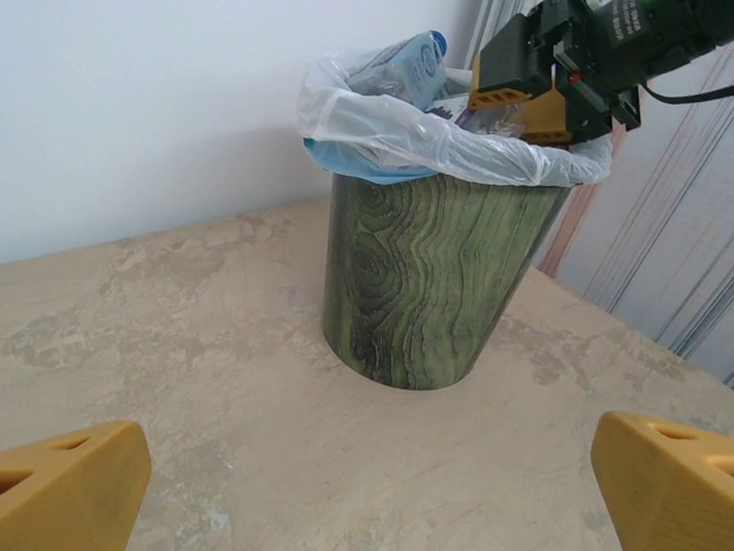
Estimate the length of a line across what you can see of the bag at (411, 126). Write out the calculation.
Real span ≈ 23.3 cm
Opposite edges: (298, 97), (605, 178)
Apparent span = √((605 - 298)² + (178 - 97)²) = 318 px
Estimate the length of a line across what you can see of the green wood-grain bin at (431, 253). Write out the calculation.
Real span ≈ 17.8 cm
Opposite edges: (325, 273), (514, 289)
Apparent span = √((514 - 325)² + (289 - 273)²) = 190 px
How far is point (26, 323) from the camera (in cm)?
44.1
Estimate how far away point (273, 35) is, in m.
0.587
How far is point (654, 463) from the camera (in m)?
0.073
